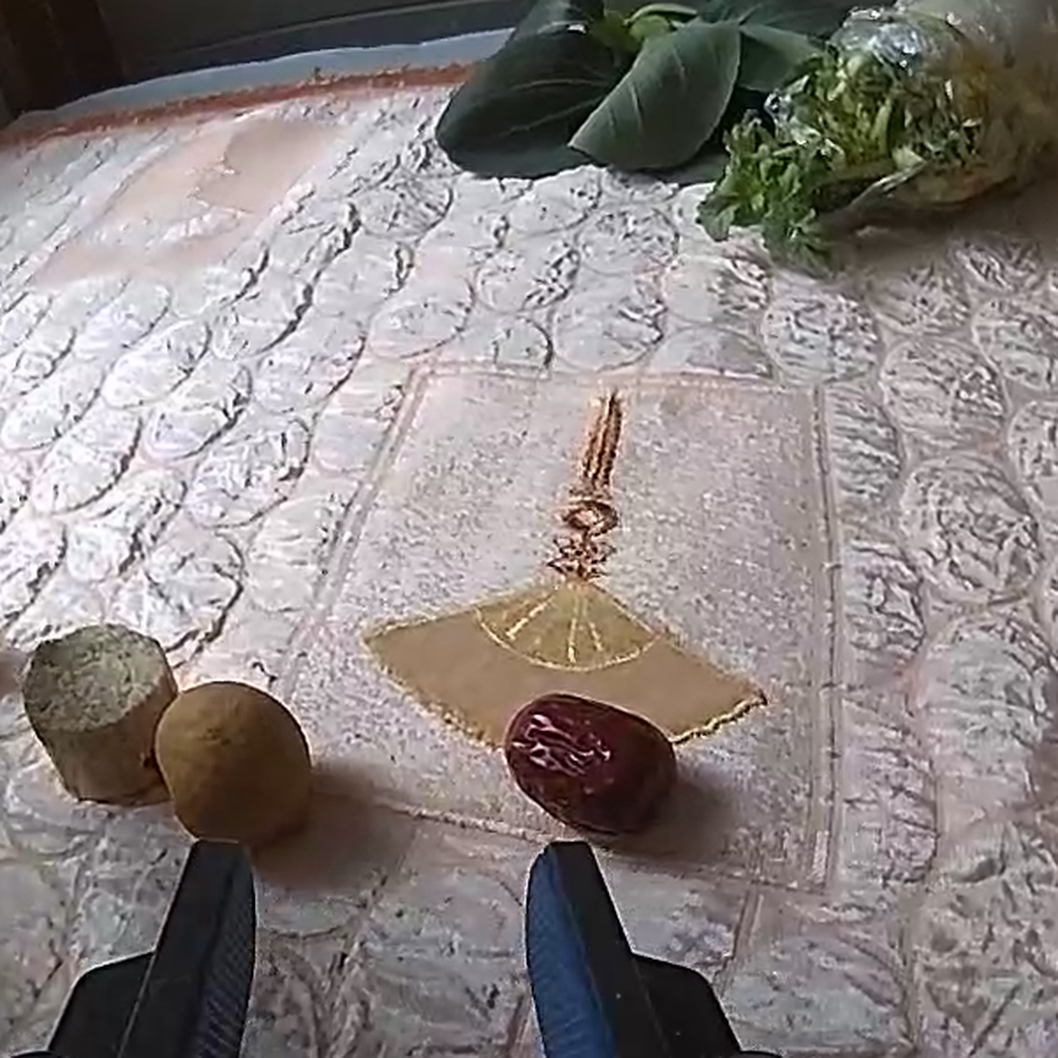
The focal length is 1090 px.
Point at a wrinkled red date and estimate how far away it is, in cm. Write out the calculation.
Position in the image: (588, 763)
Endpoints: (558, 822), (615, 707)
Apparent size = √((615 − 558)² + (822 − 707)²) = 128 px
Real size ≈ 2.0 cm
Distance = focal length × real size / apparent size = 1090 × 2.0 / 128 = 17.0 cm
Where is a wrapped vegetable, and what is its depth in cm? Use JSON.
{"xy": [1016, 64], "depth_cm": 24.0}
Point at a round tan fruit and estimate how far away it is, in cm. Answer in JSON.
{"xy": [236, 759], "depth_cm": 17.4}
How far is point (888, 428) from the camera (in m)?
0.221
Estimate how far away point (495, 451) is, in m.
0.251
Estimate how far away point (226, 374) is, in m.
0.308
